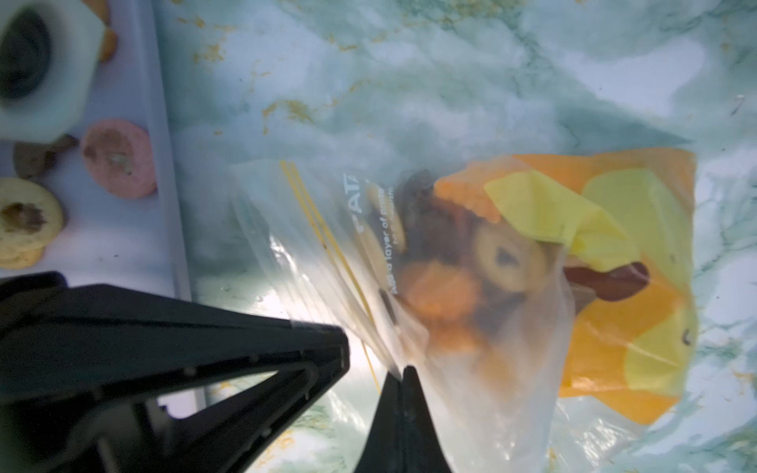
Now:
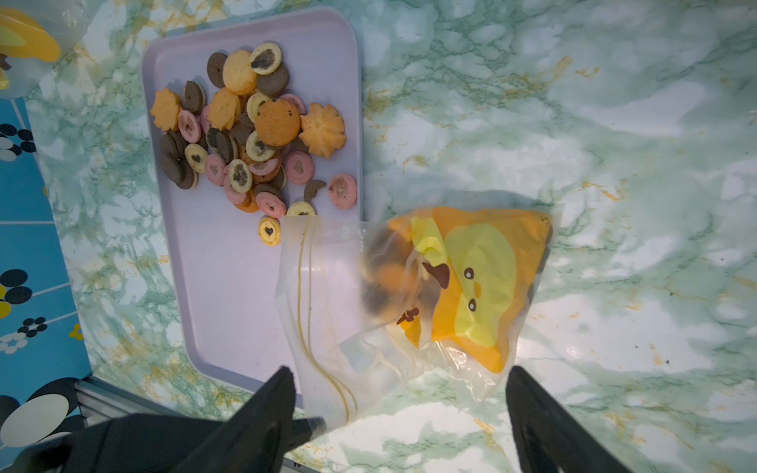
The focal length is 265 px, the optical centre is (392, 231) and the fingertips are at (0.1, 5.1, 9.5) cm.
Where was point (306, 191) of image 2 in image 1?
[20, 155]
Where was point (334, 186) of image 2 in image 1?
[98, 148]
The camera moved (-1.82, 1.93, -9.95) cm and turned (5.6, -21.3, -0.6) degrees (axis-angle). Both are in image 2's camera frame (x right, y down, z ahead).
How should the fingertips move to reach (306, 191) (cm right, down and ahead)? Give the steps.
In image 1: (20, 155)
Lens distortion: small
Without the rotation = (20, 155) rotated by (-5.6, 21.3, 0.6) degrees = (222, 199)
Parallax in x = 222 − 306 = -84 px
Pixels from centre = 222 − 392 = -170 px
Depth = (focal length × move right − pixels from centre × move ahead) / parallax = (265 × (-1.82) − (-170) × (-9.95)) / (-84) = (-482.3 − 1691.5) / (-84) = -2173.8 / (-84) = 25.9 cm
Right of the camera ≈ -8.5 cm
Down from the camera ≈ -3.7 cm
From the fingertips = (right, down, depth) − fingertips = (-8.5, -3.7, 25.9) − (0.1, 5.1, 9.5) = (-8.6, -8.8, 16.4) cm
Between the fingers? no
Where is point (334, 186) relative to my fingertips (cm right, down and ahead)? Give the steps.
In image 1: (98, 148)
Lens distortion: small
Without the rotation = (98, 148) rotated by (-5.6, 21.3, 0.6) degrees = (263, 191)
Parallax in x = 263 − 334 = -71 px
Pixels from centre = 263 − 392 = -129 px
Depth = (focal length × move right − pixels from centre × move ahead) / parallax = (265 × (-1.82) − (-129) × (-9.95)) / (-71) = (-482.3 − 1283.55) / (-71) = -1765.85 / (-71) = 24.9 cm
Right of the camera ≈ -5.5 cm
Down from the camera ≈ -4.0 cm
From the fingertips = (right, down, depth) − fingertips = (-5.5, -4.0, 24.9) − (0.1, 5.1, 9.5) = (-5.6, -9.1, 15.4) cm
Between the fingers? no
